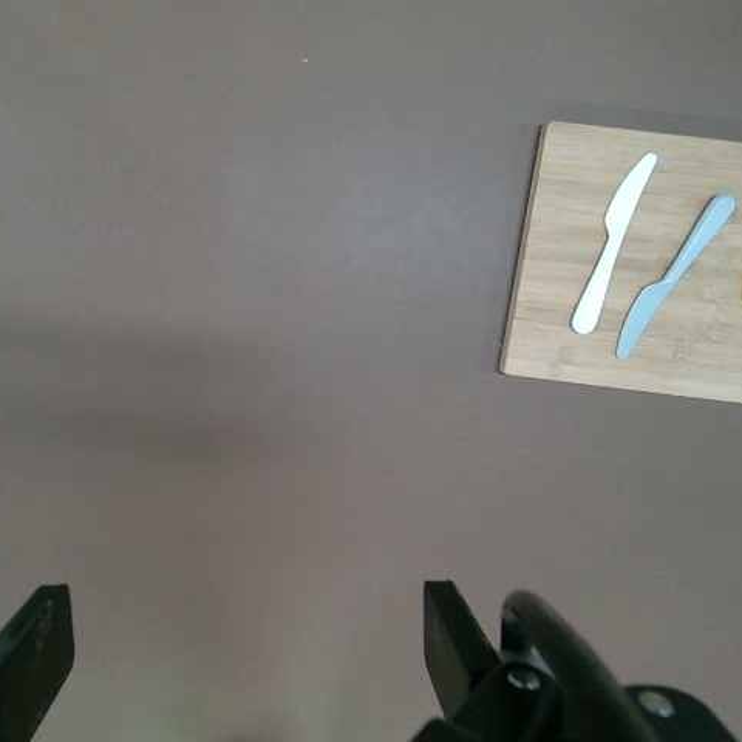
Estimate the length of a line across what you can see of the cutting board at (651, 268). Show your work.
Physical size ~ 23.9 cm
Opposite edges: (638, 389), (667, 135)
Size in the image = sqrt((667 - 638)**2 + (389 - 135)**2) = 256 px
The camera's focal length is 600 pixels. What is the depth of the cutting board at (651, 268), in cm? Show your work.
Distance = focal length * physical size / size in the image = 600 * 23.9 / 256 = 56.0 cm
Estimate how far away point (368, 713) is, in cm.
66.7
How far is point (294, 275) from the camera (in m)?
0.589
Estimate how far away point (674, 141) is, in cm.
54.9
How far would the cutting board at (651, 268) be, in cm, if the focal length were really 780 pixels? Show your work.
Distance = focal length * physical size / size in the image = 780 * 23.9 / 256 = 72.8 cm
